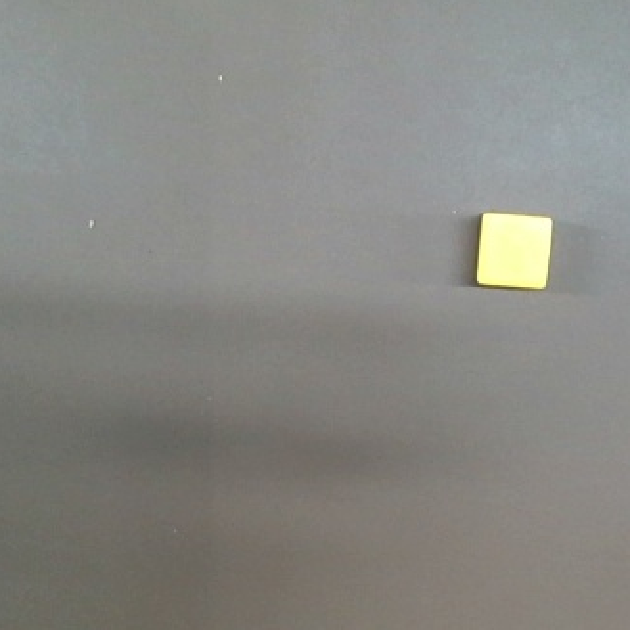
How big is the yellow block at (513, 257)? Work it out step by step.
Actual size ~ 5.0 cm
Endpoints: (511, 286), (517, 215)
Apparent size = sqrt((517 - 511)**2 + (286 - 215)**2) = 71 px
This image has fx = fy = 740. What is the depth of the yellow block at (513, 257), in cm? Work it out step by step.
Depth = focal length * actual size / apparent size = 740 * 5.0 / 71 = 52.1 cm
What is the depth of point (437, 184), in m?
0.560
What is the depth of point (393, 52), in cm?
53.7
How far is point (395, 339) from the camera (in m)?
0.594
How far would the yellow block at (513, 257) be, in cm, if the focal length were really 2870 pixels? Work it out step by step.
Depth = focal length * actual size / apparent size = 2870 * 5.0 / 71 = 202.1 cm
